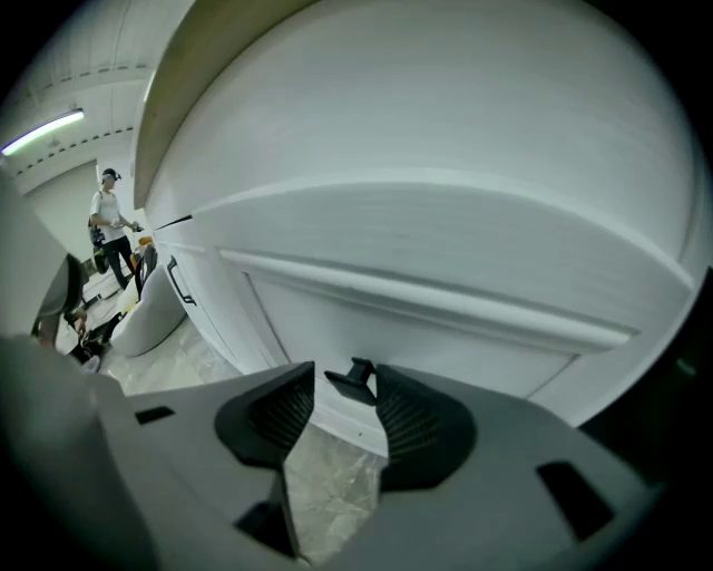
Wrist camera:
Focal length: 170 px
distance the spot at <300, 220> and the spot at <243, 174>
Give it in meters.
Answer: approximately 0.047 meters
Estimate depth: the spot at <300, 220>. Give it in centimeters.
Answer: approximately 7.0 centimeters
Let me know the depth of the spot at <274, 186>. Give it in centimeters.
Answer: approximately 6.7 centimeters
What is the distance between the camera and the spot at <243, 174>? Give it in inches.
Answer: approximately 2.8 inches
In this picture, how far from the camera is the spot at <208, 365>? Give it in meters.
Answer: approximately 0.636 meters
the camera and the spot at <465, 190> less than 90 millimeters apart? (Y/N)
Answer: Y
